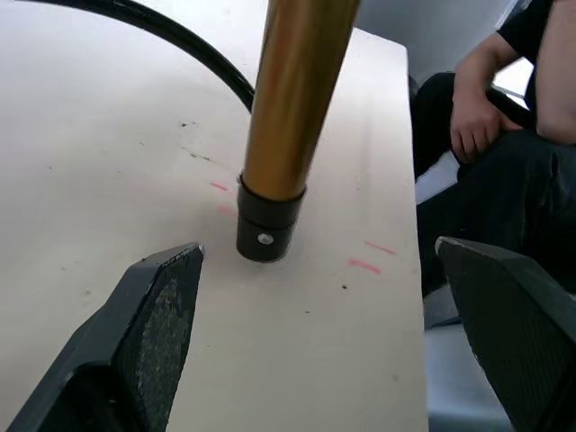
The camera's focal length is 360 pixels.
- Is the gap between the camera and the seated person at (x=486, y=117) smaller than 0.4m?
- no
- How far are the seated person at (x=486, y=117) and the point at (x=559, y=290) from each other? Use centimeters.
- Roughly 75.2cm in a straight line.
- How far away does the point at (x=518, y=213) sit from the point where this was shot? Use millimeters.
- Somewhere near 580mm.
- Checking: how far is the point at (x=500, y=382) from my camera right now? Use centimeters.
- 7.5cm, roughly.
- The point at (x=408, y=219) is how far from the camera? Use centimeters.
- It's roughly 23.9cm from the lens.
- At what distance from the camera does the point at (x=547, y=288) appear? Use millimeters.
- The depth is 67mm.
